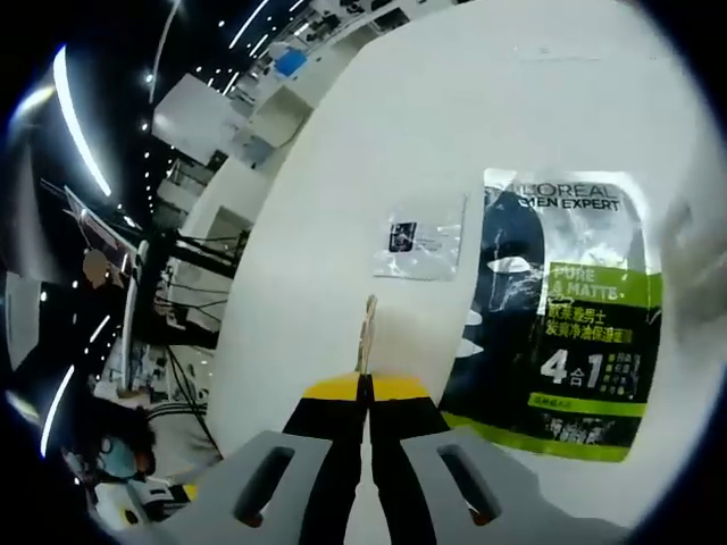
Prompt: what is distance of the surface at x=462, y=148 to the camera
A: 16.9cm
B: 8.6cm
C: 2.2cm
D: 4.4cm
Response: A

Prompt: Is it the case that the surface at x=244, y=115 is closer to the camera than the surface at x=529, y=139?
A: No
B: Yes
Response: A

Prompt: From where this photo was taken, how far away is the surface at x=442, y=370?
A: 12.4cm
B: 5.8cm
Response: A

Prompt: i need the depth for the surface at x=451, y=246
A: 3.5cm
B: 1.7cm
C: 14.9cm
D: 7.3cm
Response: C

Prompt: Determine whether the surface at x=566, y=262 is positioned farther from the camera than the surface at x=458, y=133.
A: Yes
B: No
Response: B

Prompt: If you measured straight from the surface at x=566, y=262 to the surface at x=458, y=133 with a ruler, what would you get?
A: 98.5cm
B: 14.5cm
C: 27.5cm
D: 52.0cm
Response: B

